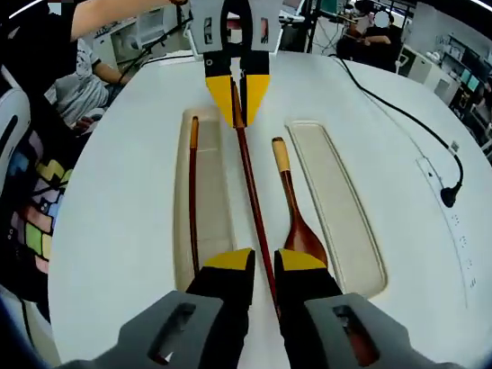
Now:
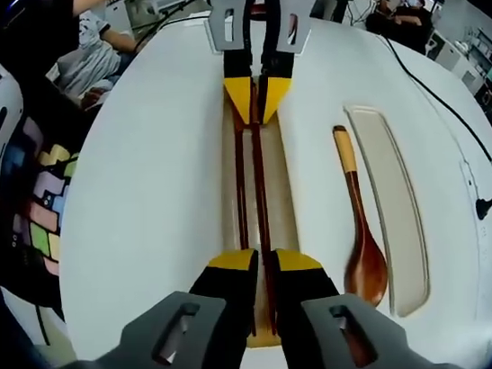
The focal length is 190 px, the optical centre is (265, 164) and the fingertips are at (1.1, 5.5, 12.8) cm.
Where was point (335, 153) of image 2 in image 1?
[273, 158]
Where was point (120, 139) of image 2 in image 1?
[110, 153]
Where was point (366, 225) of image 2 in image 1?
[299, 214]
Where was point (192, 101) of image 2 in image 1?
[168, 124]
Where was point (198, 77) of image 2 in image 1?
[173, 105]
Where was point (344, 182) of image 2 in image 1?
[280, 180]
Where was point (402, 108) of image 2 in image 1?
[347, 118]
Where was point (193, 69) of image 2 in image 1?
[170, 99]
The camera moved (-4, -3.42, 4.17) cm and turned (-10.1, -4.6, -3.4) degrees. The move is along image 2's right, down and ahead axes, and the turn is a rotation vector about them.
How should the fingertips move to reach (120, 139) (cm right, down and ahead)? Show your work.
Match in image 1: (110, 153)
Lens distortion: large, but it mostly cancels out here
Corrected for the turn = (110, 153) rotated by (10.1, 4.6, 3.4) degrees = (132, 112)
Disparity in y = 112 - 139 = -27 px
Pixels from centre = 112 - 164 = -52 px
Depth = (focal length * move down - pixels from centre * move ahead) / disparity = (190 * (-3.42) - (-52) * 4.17) / (-27) = (-649.8 - (-216.84)) / (-27) = -432.96 / (-27) = 16.0 cm
Right of the camera ≈ -15.8 cm
Down from the camera ≈ -2.8 cm
Offset = (right, down, depth) - fingertips = (-15.8, -2.8, 16.0) - (1.1, 5.5, 12.8) = (-16.9, -8.3, 3.2) cm
Is that point where the fingertips would close? no
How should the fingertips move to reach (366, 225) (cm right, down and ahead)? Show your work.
Match in image 1: (299, 214)
Lens distortion: too large to triangulate
Depth ≈ 13.8 cm
Right of the camera ≈ 8.5 cm
Down from the camera ≈ 5.1 cm
Offset = (right, down, depth) - fingertips = (8.5, 5.1, 13.8) - (1.1, 5.5, 12.8) = (7.4, -0.4, 1.0) cm
Is that point where the fingertips would close? no
